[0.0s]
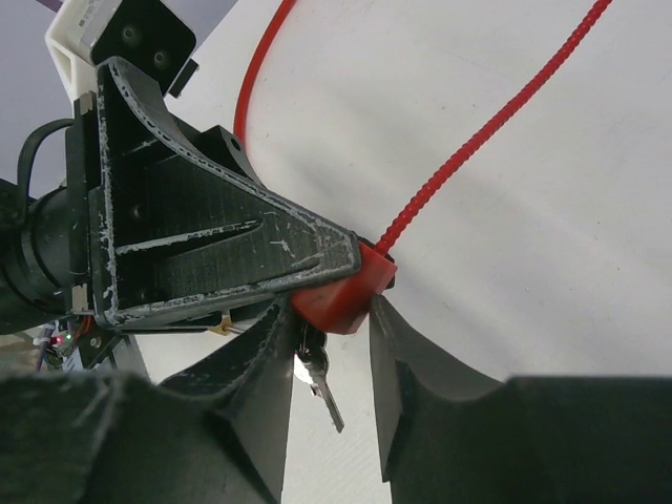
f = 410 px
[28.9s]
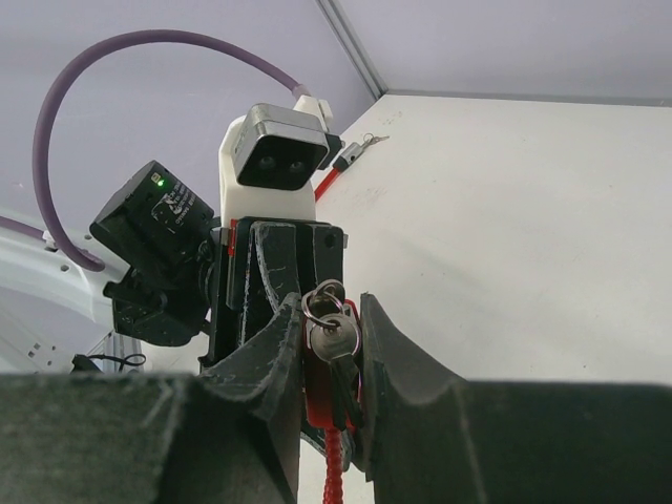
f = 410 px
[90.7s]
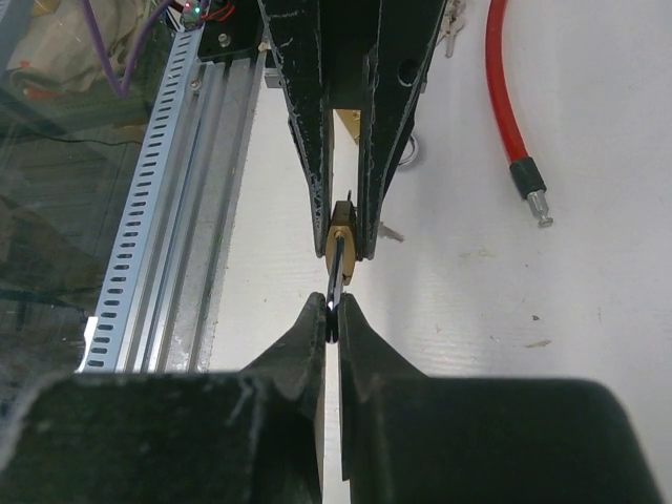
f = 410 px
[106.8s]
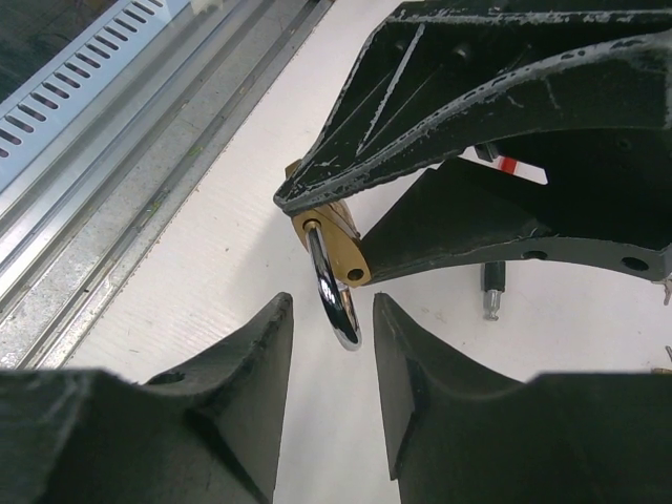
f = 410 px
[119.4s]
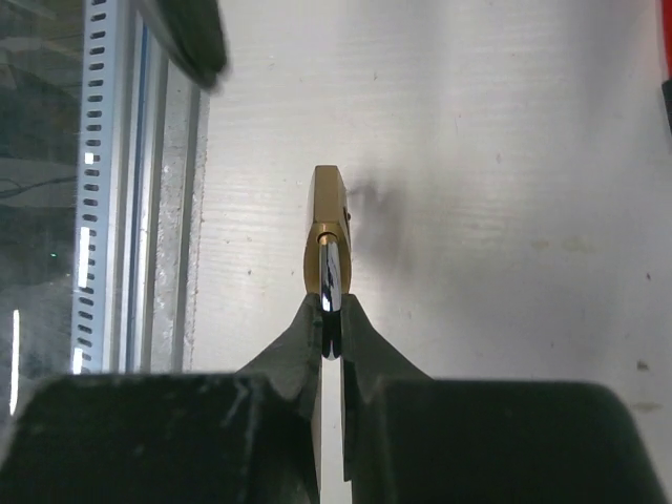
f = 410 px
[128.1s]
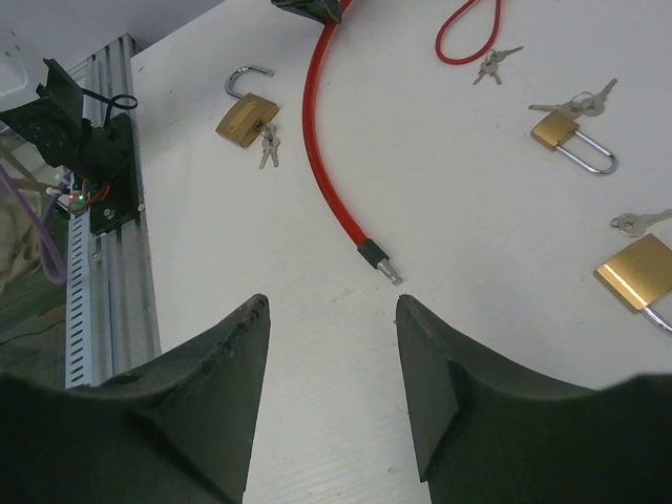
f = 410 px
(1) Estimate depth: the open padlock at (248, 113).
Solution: 48.8cm.
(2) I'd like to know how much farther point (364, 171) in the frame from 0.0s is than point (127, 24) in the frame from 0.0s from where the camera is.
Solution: 20.5cm.
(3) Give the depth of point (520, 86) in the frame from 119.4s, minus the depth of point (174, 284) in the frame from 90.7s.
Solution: -17.9cm.
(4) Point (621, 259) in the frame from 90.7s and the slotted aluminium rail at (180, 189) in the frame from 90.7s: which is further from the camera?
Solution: The slotted aluminium rail at (180, 189) in the frame from 90.7s.
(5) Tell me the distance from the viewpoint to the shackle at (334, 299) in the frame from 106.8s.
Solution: 13.0cm.
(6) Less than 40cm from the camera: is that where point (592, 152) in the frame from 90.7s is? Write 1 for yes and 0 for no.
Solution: 1
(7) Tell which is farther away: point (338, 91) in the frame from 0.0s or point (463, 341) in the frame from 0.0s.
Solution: Point (338, 91) in the frame from 0.0s.
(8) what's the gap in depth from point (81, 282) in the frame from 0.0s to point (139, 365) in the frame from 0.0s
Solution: 30.8cm.
